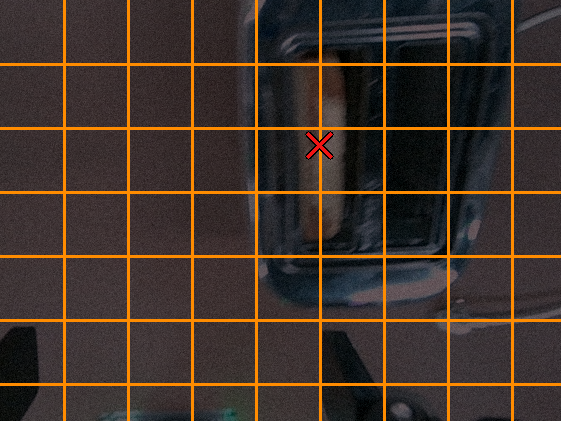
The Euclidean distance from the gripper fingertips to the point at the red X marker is 0.130 m.
